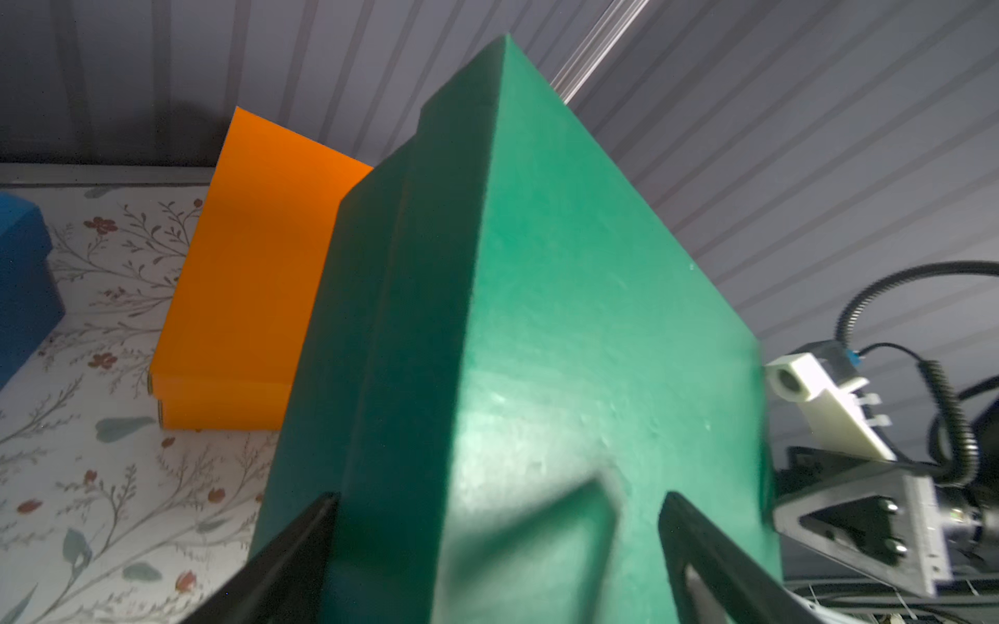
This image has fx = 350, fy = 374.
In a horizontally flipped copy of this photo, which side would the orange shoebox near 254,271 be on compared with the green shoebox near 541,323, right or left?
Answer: Right
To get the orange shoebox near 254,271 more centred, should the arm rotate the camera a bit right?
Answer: No
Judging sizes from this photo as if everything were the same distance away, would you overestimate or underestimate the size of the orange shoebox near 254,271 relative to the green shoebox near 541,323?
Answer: Underestimate
